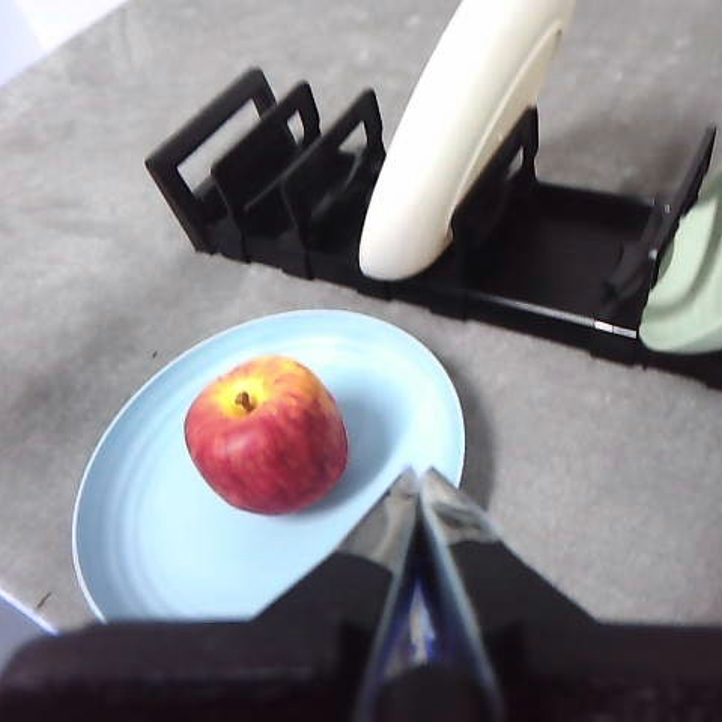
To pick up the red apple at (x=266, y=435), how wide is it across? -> Roughly 6.7 centimetres
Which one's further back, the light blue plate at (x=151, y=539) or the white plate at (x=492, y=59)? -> The light blue plate
